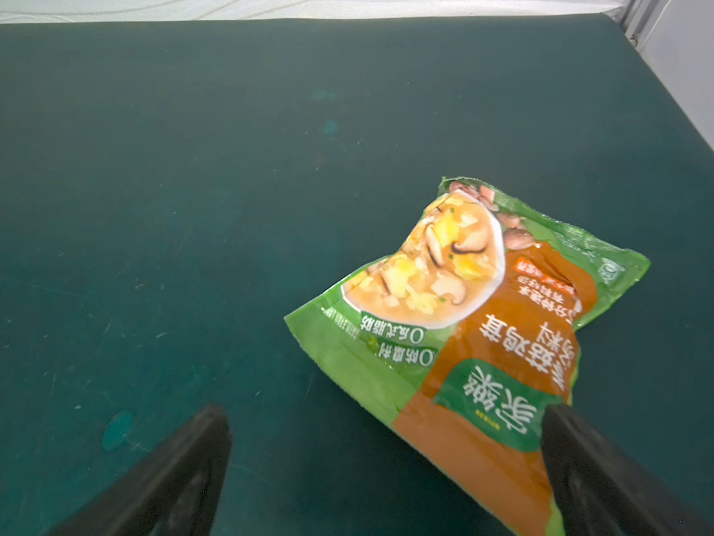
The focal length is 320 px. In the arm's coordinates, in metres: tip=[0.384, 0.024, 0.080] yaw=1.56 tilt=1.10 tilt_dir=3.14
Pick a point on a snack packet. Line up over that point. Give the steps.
Snack packet: at (473, 308)
Where the gripper would land: (384, 452)
Error right in the picture ≈ 0.043 m
Error up in the picture ≈ 0.054 m
Picture right, in the arm's axes = (cos(yaw), sin(yaw)) = (cos(1.56), sin(1.56)) = (0.011, 1.000)
Picture up, in the arm's axes = (-sin(yaw), cos(yaw)) = (-1.000, 0.011)
Move = error right * picture right + error up * picture up = 0.043 * (0.011, 1.000) + 0.054 * (-1.000, 0.011) = (-0.054, 0.044) m
New position = tip + move = (0.384, 0.024) + (-0.054, 0.044) = (0.330, 0.068) m
Length of the move = sqrt((-0.054)^2 + 0.044^2) = 0.070 m
Lined up to begin with (within 0.02 m)? 0.070 >= 0.02, so no
